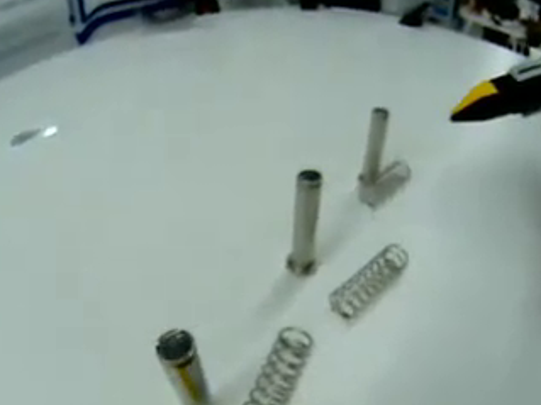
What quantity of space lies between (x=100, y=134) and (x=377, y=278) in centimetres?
29.9

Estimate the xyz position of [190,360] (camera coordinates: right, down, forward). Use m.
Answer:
(-0.022, 0.043, 0.090)

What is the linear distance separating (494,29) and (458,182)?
5.079m

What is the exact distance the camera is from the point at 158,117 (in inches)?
14.29

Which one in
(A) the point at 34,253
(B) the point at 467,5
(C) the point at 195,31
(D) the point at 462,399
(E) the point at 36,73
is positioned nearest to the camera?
(D) the point at 462,399

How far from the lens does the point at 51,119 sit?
39.1 cm

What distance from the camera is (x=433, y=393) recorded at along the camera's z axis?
0.435ft

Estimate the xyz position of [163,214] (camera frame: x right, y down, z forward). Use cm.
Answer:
(-7.0, 0.7, 23.1)

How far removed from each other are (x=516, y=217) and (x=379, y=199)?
120mm

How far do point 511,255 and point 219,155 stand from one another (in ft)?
0.772

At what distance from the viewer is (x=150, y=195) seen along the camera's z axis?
24.8 cm

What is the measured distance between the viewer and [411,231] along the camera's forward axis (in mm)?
220

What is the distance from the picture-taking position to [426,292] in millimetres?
180

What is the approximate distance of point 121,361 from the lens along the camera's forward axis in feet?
0.472

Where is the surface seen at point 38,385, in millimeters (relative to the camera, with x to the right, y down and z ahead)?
(-111, 83, 128)

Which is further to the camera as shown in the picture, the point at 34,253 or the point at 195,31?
the point at 195,31

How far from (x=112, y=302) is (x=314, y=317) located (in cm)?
10.5

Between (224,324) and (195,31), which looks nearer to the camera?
(224,324)

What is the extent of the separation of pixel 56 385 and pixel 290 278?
13.2 centimetres

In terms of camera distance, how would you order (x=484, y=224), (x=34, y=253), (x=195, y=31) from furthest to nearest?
1. (x=195, y=31)
2. (x=484, y=224)
3. (x=34, y=253)

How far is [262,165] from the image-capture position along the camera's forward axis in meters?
0.281

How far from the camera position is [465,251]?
0.676 feet

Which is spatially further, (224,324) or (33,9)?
(33,9)
